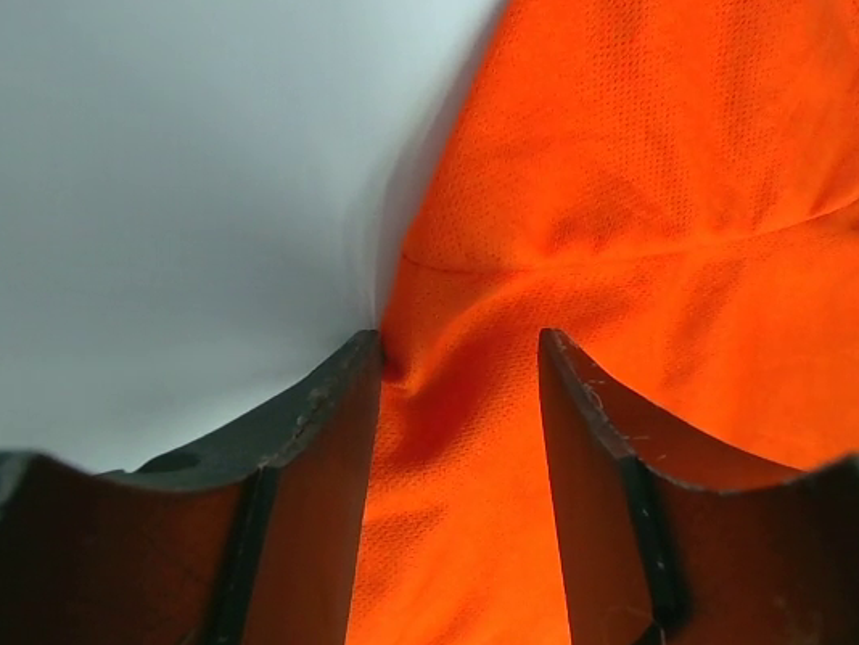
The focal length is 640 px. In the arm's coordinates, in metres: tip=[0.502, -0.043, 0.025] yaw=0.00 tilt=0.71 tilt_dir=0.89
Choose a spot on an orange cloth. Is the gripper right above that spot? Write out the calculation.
Orange cloth: pixel (703, 66)
Spot straight below the gripper: (435, 320)
Offset right in the picture: about 0.077 m
Offset up in the picture: about 0.058 m
Picture right, in the arm's axes = (cos(yaw), sin(yaw)) = (cos(0.00), sin(0.00)) = (1.000, 0.000)
Picture up, in the arm's axes = (-sin(yaw), cos(yaw)) = (0.000, 1.000)
Move = offset right * picture right + offset up * picture up = 0.077 * (1.000, 0.000) + 0.058 * (0.000, 1.000) = (0.077, 0.058) m
Target = tip + move = (0.502, -0.043) + (0.077, 0.058) = (0.579, 0.015) m
Length of the move = sqrt(0.077^2 + 0.058^2) = 0.096 m
Lined up (within 0.02 m)? 0.096 >= 0.02, so no
